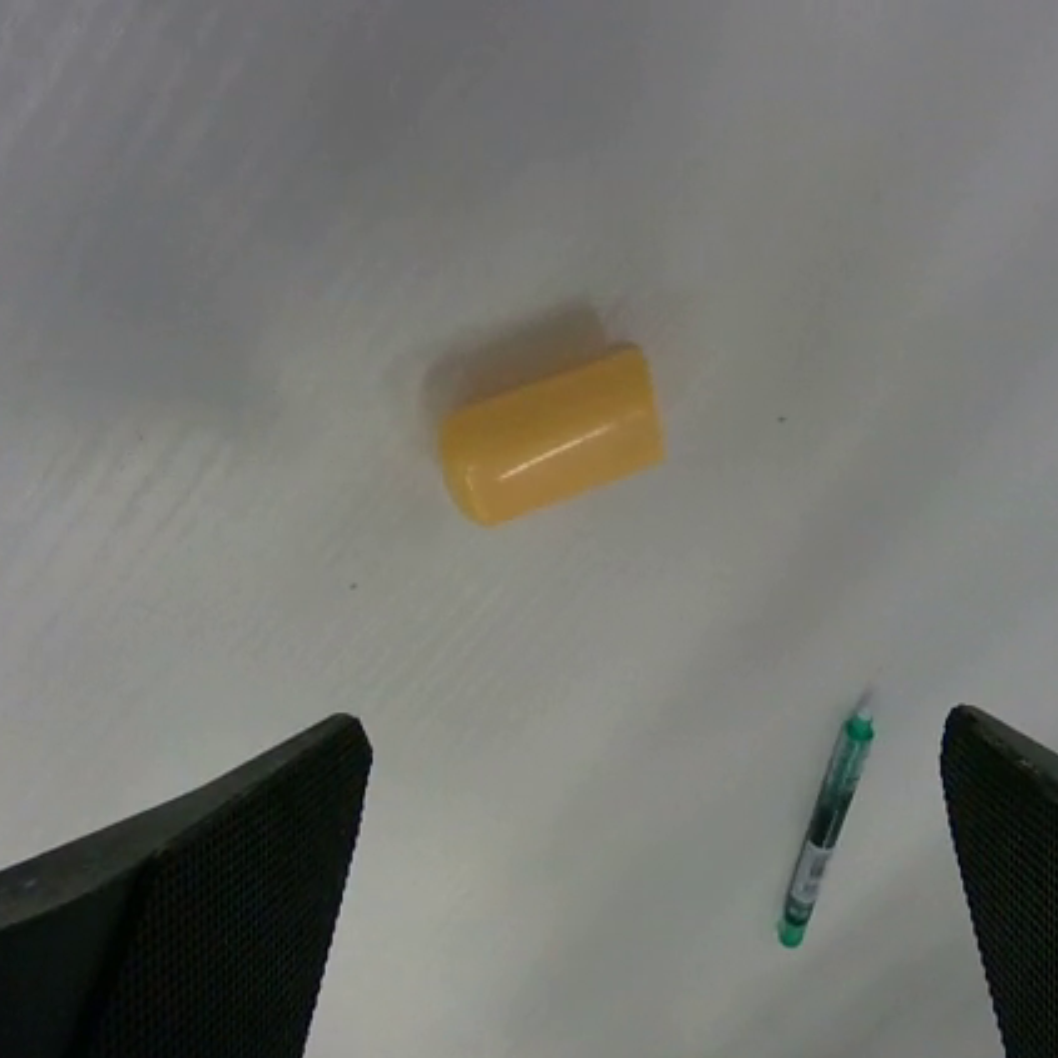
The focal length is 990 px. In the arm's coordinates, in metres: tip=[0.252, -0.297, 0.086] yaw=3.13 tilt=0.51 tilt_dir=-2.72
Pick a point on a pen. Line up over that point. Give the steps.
Pen: pixel (851, 749)
Going straight down, the gripper lands at: (513, 537)
Error right in the image ~ 0.100 m
Error up in the image ~ -0.116 m
Image right, in the arm's axes = (cos(yaw), sin(yaw)) = (cos(3.13), sin(3.13)) = (-1.000, 0.012)
Image up, in the arm's axes = (-sin(yaw), cos(yaw)) = (-0.012, -1.000)
Move = error right * image right + error up * image up = 0.100 * (-1.000, 0.012) + (-0.116) * (-0.012, -1.000) = (-0.099, 0.117) m
Goal = tip + move = (0.252, -0.297) + (-0.099, 0.117) = (0.153, -0.180) m
Length of the move = sqrt((-0.099)**2 + 0.117**2) = 0.153 m
Lined up before moving (within 0.02 m)? 0.153 >= 0.02, so no
